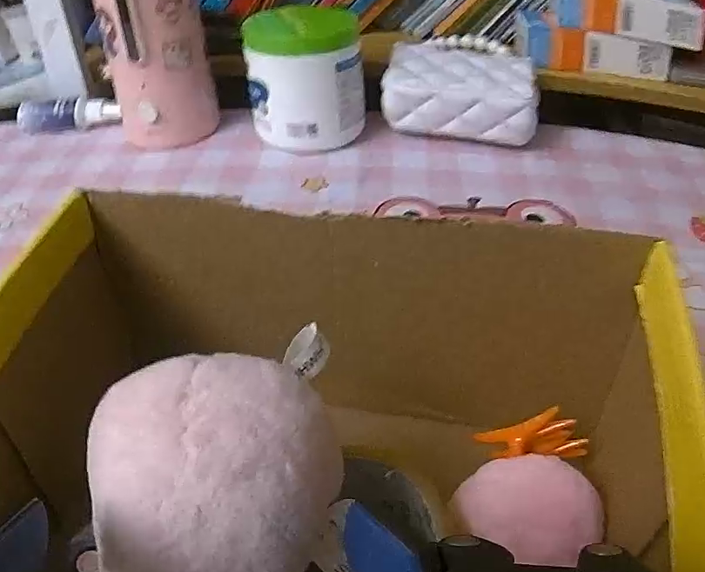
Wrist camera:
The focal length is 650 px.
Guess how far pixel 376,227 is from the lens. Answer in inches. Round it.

10in

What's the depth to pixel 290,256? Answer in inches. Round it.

10in

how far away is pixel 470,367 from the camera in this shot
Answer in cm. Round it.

28cm

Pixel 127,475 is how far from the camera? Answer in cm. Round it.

16cm

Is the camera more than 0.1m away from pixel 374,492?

Yes

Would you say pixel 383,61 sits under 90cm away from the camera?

Yes

